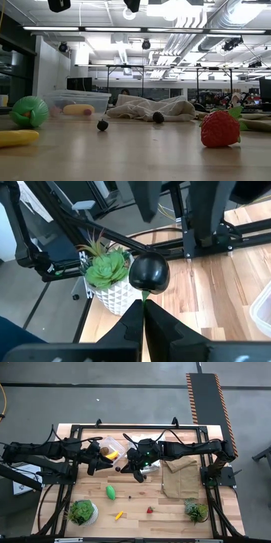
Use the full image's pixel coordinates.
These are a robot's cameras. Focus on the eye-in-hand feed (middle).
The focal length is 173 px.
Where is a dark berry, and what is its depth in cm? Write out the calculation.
Pixel: (149, 273)
Edge pixels: (131, 266), (169, 277)
Size in the image = √((169 - 131)² + (277 - 266)²) = 40 px
Actual size ≈ 2.6 cm
Distance from the camera = focal length · actual size / size in the image = 173 · 2.6 / 40 = 11.2 cm
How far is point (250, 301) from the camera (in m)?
0.366
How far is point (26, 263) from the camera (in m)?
0.623
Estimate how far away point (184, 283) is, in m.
0.458
